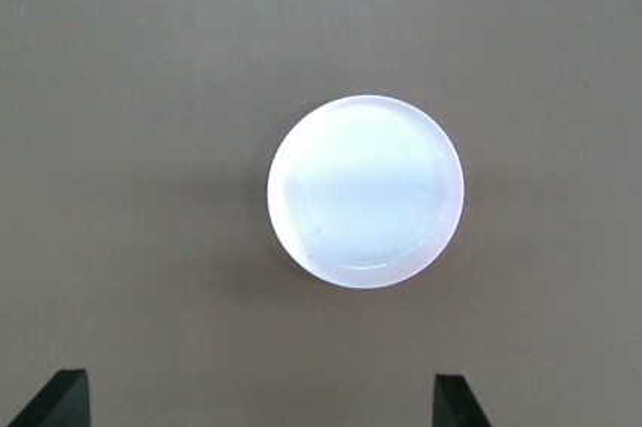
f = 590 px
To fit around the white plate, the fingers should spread 7.3 inches.
